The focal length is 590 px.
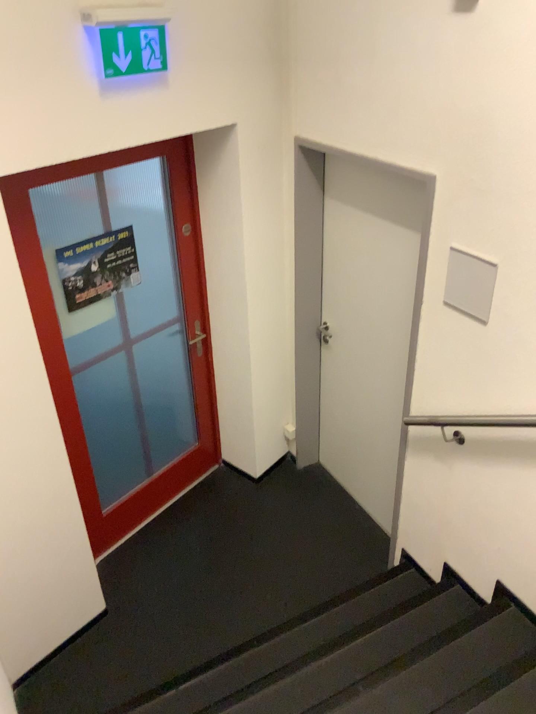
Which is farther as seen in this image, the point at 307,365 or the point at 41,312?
the point at 307,365

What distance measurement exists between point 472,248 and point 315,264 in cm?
123

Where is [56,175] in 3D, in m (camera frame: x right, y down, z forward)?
(-0.74, -0.61, 2.08)

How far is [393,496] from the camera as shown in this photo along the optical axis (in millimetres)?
2822

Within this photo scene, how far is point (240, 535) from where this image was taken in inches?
131

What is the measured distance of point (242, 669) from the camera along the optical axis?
2.46 m

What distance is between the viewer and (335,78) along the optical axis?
243 cm

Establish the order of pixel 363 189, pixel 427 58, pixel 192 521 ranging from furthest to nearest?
pixel 192 521, pixel 363 189, pixel 427 58

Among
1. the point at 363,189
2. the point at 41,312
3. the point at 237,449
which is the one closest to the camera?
the point at 41,312

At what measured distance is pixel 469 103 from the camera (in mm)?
1859

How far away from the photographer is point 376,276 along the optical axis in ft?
9.12

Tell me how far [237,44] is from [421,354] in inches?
60.0

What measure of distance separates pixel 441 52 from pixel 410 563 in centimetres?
222

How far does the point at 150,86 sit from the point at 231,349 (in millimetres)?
1490

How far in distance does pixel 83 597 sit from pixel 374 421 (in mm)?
1655

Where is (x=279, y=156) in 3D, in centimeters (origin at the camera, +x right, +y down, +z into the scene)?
(6, -94, 290)

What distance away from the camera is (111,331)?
294 centimetres

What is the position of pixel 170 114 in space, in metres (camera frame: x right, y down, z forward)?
(-0.38, -0.92, 2.32)

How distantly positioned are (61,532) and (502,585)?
181 cm

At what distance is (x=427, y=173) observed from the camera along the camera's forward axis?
6.91 feet

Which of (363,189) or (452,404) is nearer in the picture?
(452,404)

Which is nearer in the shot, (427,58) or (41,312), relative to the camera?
(427,58)

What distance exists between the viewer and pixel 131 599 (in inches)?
117
